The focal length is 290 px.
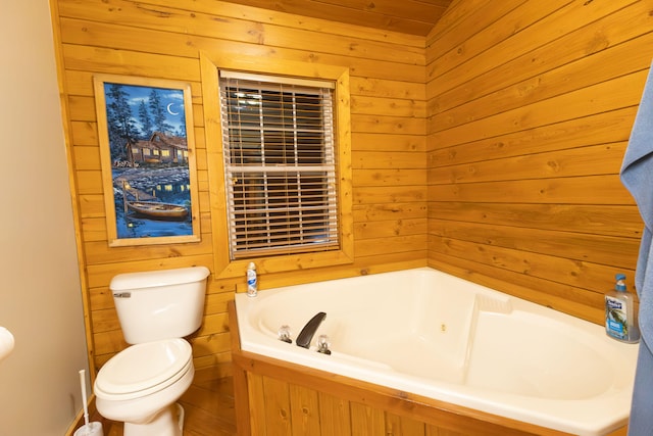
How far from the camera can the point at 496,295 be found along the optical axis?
5.42 feet

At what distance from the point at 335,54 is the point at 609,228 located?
71.3 inches

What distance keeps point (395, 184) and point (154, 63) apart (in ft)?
5.71

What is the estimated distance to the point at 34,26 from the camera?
1.34 meters

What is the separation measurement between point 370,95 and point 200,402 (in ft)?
7.54

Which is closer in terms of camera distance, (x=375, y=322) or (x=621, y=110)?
(x=621, y=110)

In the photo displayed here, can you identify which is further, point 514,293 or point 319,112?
point 319,112

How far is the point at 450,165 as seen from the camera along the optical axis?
80.4 inches

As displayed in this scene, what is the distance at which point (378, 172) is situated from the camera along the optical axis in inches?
84.3

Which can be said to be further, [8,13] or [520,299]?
[520,299]

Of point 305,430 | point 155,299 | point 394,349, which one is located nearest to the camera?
point 305,430

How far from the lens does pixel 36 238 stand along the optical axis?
128 centimetres

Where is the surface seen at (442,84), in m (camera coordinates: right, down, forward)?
(0.84, -0.96, 2.07)

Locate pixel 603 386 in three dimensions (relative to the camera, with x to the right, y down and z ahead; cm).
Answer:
(99, 60, 103)

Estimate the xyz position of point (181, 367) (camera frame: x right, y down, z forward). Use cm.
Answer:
(-65, 67, 129)

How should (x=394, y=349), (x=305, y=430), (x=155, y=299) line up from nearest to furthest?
(x=305, y=430)
(x=155, y=299)
(x=394, y=349)

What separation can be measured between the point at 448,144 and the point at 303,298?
147 centimetres

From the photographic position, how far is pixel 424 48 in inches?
87.0

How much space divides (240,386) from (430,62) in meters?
2.40

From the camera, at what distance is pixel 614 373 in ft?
3.37

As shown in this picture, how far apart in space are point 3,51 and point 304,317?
187cm

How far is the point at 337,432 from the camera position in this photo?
1017mm

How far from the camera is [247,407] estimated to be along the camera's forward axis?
1.15 metres
